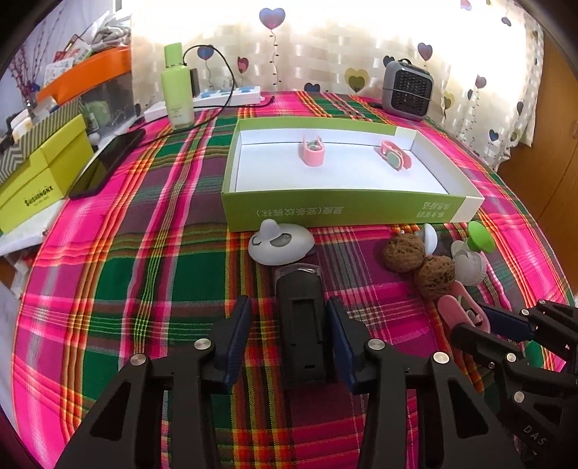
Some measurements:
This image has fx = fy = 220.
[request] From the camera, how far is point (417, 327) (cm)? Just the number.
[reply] 11.8
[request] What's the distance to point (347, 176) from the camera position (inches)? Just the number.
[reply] 8.3
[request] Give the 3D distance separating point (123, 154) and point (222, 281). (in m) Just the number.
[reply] 0.270
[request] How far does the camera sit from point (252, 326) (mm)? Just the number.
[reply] 119
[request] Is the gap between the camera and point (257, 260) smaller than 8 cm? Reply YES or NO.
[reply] NO
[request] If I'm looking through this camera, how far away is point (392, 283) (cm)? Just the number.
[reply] 13.8
